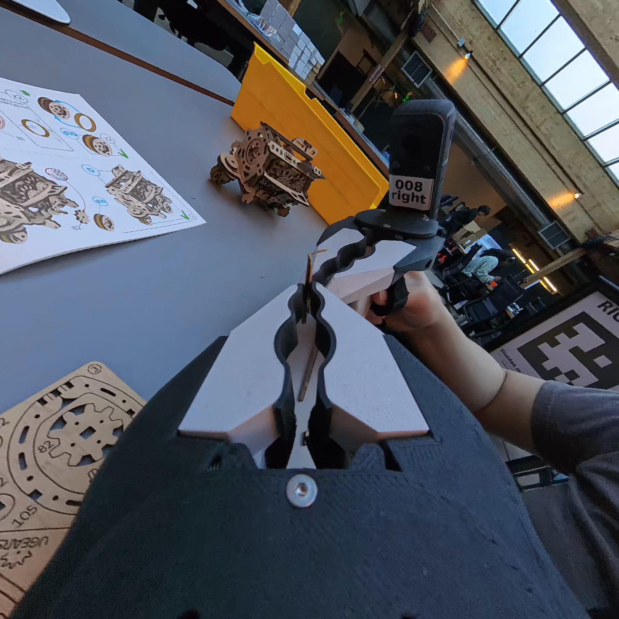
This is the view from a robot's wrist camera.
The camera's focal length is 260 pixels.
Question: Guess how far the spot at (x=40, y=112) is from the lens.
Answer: Approx. 179 millimeters.

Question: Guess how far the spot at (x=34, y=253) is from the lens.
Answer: Approx. 125 millimeters.

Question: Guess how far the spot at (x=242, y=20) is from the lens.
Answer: Approx. 1762 millimeters.

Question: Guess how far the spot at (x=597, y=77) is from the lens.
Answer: Approx. 4243 millimeters.

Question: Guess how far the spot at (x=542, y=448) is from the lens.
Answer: Approx. 321 millimeters.

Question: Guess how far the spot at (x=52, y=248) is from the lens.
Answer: Approx. 131 millimeters.

